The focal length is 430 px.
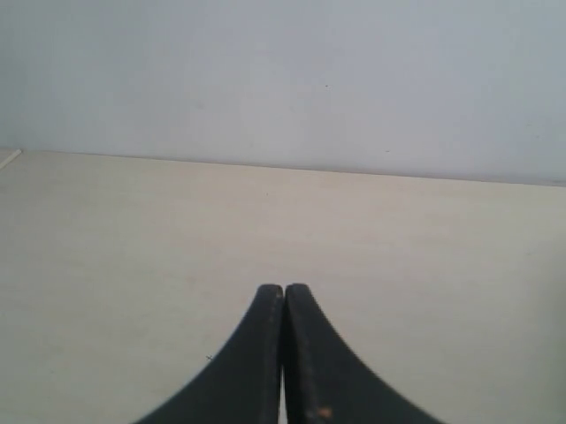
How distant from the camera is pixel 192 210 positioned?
2.436 ft

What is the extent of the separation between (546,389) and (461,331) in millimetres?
96

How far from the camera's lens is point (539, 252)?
56.9cm

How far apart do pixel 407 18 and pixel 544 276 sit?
36.2 cm

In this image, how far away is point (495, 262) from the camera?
0.57 meters

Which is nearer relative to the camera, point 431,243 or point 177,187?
point 431,243

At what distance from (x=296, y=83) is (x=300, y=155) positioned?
146 mm

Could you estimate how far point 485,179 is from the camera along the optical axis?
0.70 meters

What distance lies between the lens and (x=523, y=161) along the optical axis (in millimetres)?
656

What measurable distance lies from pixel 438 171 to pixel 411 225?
0.429 ft

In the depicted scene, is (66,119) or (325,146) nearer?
(325,146)

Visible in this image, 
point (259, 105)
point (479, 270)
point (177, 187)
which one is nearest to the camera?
point (479, 270)

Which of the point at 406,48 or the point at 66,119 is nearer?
the point at 406,48

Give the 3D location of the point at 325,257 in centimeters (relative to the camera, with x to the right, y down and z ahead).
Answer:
(6.2, 8.9, 62.1)

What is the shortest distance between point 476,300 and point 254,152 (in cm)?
44.1

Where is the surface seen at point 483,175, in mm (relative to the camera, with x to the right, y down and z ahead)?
(319, -31, 695)

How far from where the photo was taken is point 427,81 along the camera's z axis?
60.5 centimetres

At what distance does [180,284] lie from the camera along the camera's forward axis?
24.62 inches

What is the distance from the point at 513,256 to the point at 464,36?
0.29 meters

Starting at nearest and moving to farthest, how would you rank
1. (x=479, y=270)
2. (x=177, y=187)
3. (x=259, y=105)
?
1. (x=479, y=270)
2. (x=259, y=105)
3. (x=177, y=187)

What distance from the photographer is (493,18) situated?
0.52m

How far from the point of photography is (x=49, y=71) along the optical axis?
791mm

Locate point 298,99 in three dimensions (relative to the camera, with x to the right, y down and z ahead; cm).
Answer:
(2.6, -15.1, 68.6)
